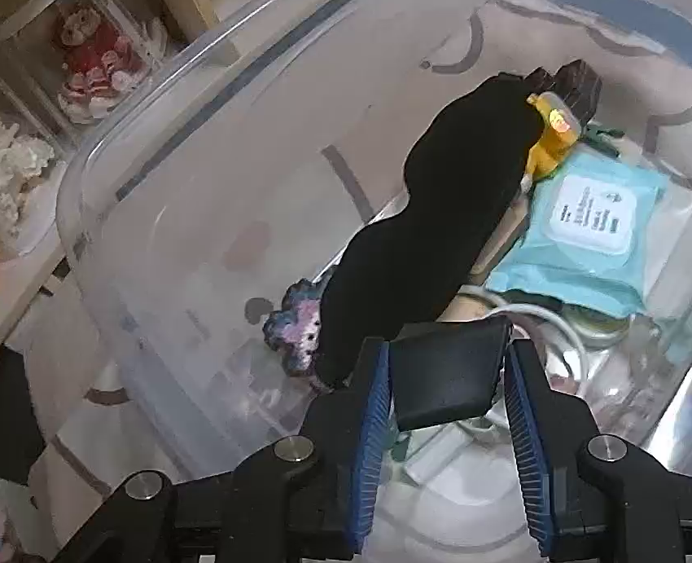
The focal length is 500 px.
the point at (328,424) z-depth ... 9 cm
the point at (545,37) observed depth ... 42 cm
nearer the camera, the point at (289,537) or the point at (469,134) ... the point at (289,537)
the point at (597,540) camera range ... 6 cm
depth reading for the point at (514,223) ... 33 cm
